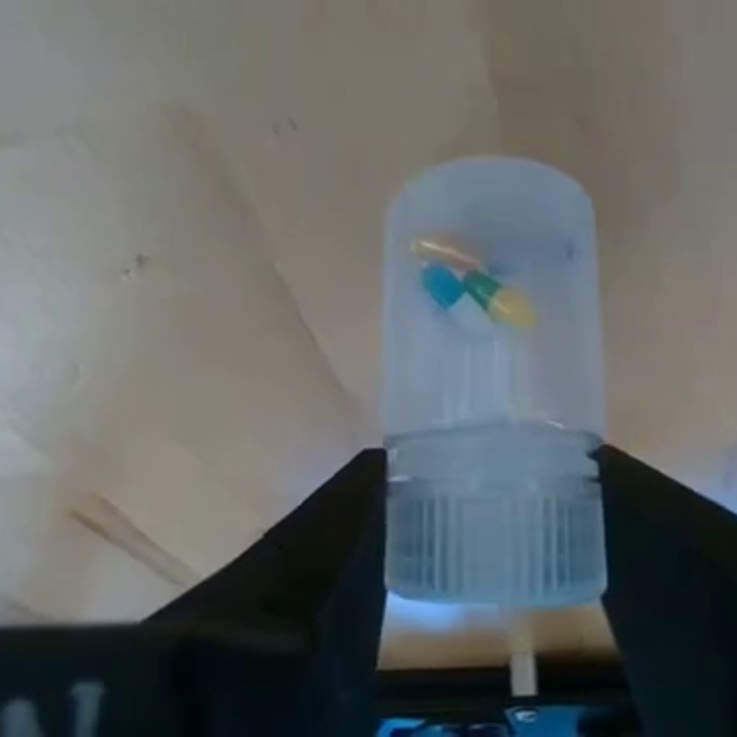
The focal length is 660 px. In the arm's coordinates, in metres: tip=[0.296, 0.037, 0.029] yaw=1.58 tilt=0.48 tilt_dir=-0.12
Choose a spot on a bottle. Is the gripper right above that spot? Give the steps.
Bottle: at (494, 396)
Spot straight below the gripper: (488, 473)
Gap right in the picture ≈ 0.000 m
Gap up in the picture ≈ 0.020 m
Picture right, in the arm's axes = (cos(yaw), sin(yaw)) = (cos(1.58), sin(1.58)) = (-0.009, 1.000)
Picture up, in the arm's axes = (-sin(yaw), cos(yaw)) = (-1.000, -0.009)
Move = gap right × picture right + gap up × picture up = 0.000 × (-0.009, 1.000) + 0.020 × (-1.000, -0.009) = (-0.020, 0.000) m
Goal = tip + move = (0.296, 0.037) + (-0.020, 0.000) = (0.276, 0.037) m
Distance to move = √((-0.020)² + 0.000²) = 0.02000 m
Lined up (within 0.02 m)? 0.02000 ≥ 0.02, so no
